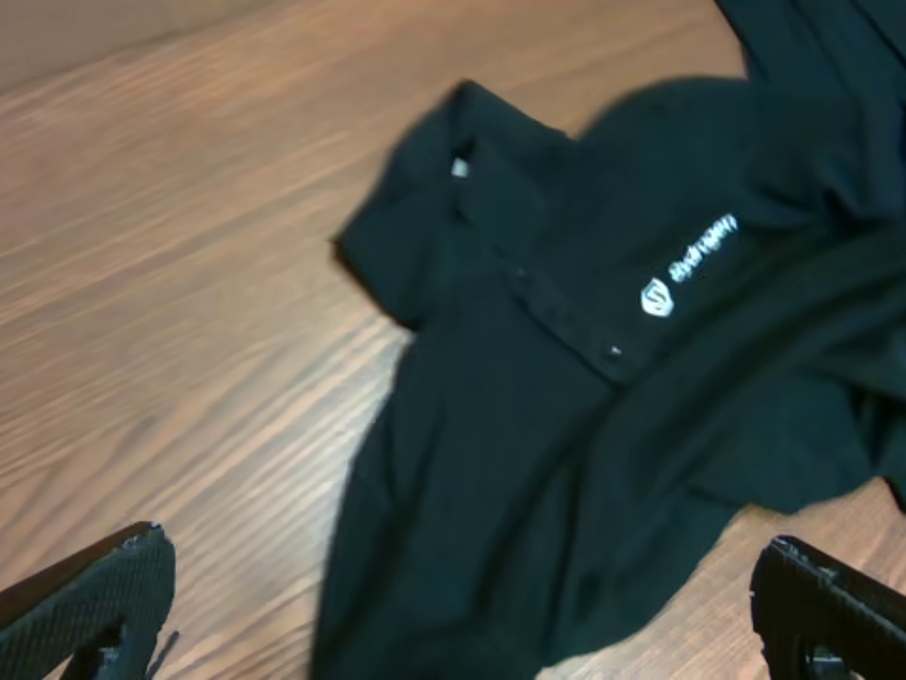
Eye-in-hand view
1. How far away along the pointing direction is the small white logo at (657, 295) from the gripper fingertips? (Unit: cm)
29.7 centimetres
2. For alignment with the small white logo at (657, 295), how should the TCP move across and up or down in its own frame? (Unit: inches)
right: 4.8 inches, down: 3.0 inches
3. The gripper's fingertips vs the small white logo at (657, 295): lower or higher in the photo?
lower
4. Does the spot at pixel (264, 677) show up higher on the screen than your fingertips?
no
